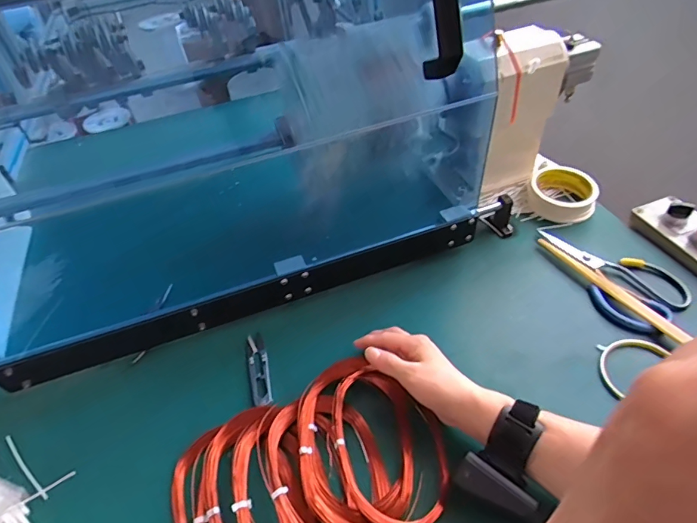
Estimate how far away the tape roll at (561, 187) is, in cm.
68.9
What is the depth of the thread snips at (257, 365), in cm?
52.5
